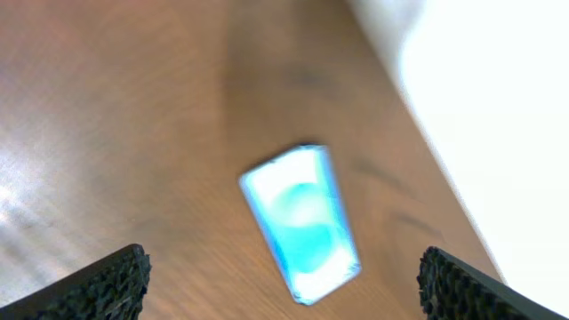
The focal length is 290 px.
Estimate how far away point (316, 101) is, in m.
0.262
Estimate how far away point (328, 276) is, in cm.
29.6
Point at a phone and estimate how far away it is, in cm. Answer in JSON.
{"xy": [289, 188], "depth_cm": 25.9}
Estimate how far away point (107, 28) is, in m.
0.188
